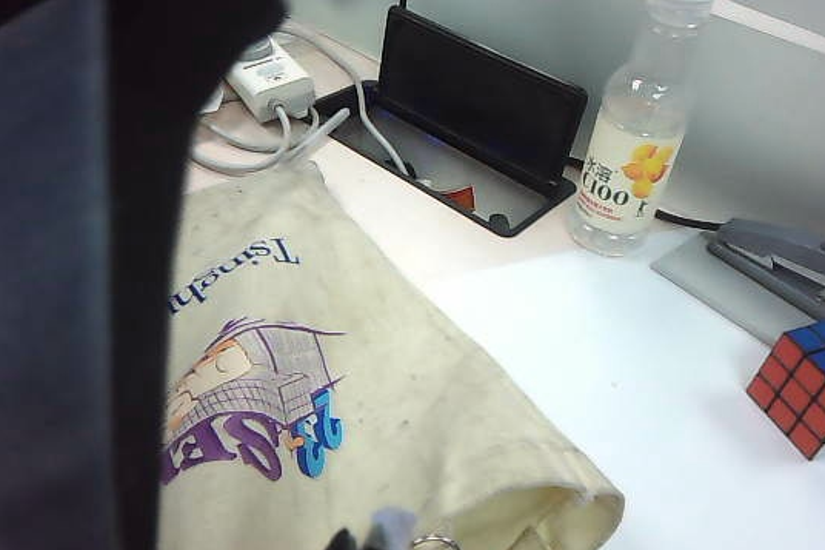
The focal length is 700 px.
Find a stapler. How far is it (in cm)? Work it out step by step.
Position in the image: (822, 276)
Edges: (791, 303), (810, 233)
Apparent size = √((810 − 791)² + (303 − 233)²) = 73 px
Real size ≈ 5.3 cm
Depth = focal length × real size / apparent size = 700 × 5.3 / 73 = 50.8 cm
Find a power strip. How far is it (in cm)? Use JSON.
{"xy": [265, 77], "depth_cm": 63.3}
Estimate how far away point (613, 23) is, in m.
0.579
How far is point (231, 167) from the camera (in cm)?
59.0
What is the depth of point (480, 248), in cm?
55.2
